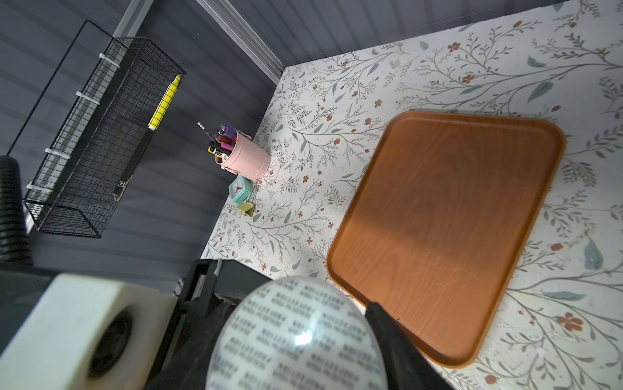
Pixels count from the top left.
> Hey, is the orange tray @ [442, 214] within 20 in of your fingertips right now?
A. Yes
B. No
A.
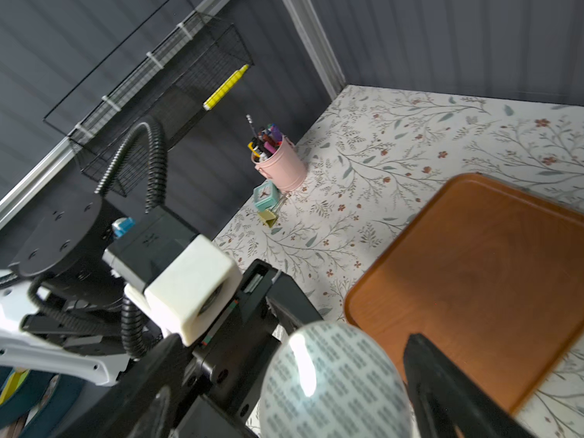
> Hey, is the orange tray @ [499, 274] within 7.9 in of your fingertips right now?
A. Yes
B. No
B.
